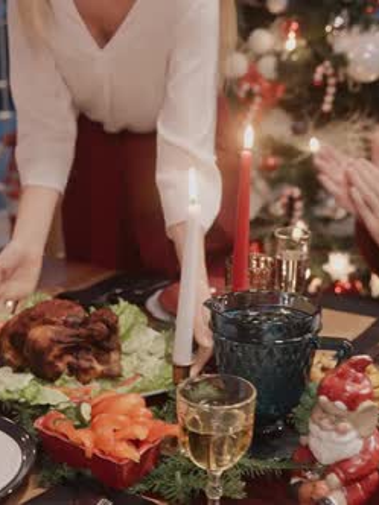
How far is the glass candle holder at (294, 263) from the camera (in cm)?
141.9
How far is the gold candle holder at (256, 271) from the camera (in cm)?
142.8
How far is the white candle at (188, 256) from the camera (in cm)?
118.2
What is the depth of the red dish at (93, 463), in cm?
106.7
